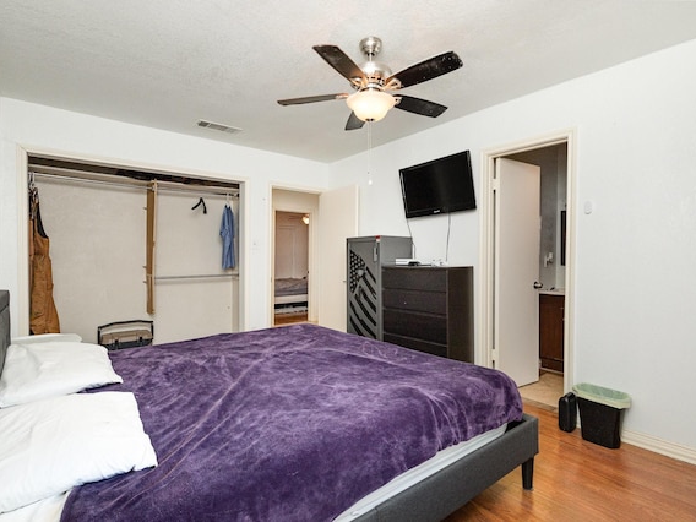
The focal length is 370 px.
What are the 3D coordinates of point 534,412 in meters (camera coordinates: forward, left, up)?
(3.05, -1.52, -1.23)

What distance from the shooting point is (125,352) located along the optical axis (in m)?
2.37

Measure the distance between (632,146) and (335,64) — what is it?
2122 mm

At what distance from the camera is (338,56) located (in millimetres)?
1827

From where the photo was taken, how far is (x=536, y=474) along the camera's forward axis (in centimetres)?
215

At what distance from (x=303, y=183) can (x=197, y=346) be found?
3092 mm

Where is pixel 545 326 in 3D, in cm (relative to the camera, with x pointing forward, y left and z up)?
(413, -219, -73)

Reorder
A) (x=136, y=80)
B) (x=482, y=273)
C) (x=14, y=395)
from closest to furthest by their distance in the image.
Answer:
(x=14, y=395) < (x=136, y=80) < (x=482, y=273)

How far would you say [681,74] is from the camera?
92.3 inches

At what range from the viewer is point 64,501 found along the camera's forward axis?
95 centimetres

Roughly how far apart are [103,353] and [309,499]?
1502 millimetres

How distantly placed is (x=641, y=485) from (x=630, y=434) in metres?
0.61

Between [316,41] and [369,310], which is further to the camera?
[369,310]

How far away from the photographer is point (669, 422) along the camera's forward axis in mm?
2394

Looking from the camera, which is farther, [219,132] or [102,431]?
[219,132]

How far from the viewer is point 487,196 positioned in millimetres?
3433

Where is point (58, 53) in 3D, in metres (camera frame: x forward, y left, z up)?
(2.48, 1.92, 1.38)

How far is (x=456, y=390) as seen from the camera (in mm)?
1714

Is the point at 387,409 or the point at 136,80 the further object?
the point at 136,80

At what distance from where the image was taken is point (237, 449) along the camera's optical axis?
119 cm

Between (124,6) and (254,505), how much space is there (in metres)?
2.45

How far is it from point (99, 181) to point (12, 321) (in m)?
1.85

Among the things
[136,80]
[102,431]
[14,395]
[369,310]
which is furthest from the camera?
[369,310]
